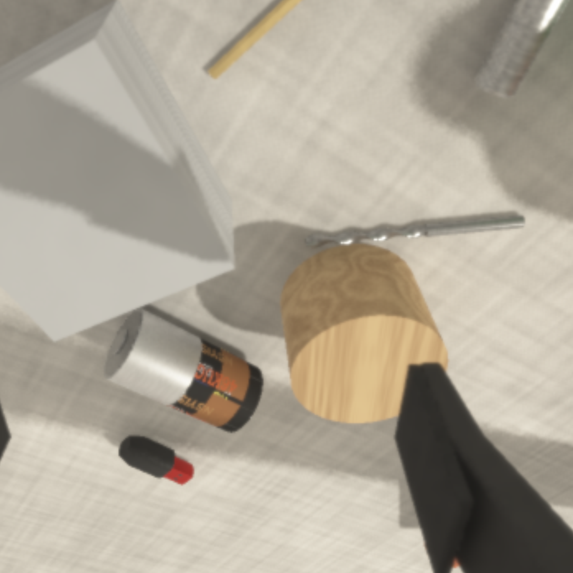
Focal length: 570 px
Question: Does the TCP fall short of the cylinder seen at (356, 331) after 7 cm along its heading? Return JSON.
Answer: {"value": false}

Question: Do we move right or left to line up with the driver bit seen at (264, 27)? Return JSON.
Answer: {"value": "right"}

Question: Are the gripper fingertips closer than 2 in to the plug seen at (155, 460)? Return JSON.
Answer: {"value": false}

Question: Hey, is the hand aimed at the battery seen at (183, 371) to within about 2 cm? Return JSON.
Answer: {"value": false}

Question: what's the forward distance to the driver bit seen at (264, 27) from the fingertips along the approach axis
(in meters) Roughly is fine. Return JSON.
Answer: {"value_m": 0.07}

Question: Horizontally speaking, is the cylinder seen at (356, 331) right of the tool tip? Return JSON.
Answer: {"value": true}

